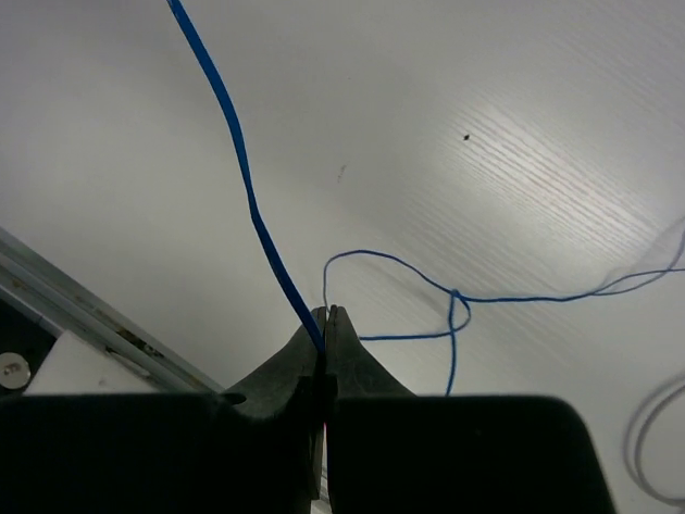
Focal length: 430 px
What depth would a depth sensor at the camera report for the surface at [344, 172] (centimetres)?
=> 31
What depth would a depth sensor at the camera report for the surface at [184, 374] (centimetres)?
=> 33
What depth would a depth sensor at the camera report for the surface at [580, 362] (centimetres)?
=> 30
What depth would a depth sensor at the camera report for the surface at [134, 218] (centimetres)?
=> 33
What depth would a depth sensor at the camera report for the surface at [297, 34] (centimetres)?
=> 30
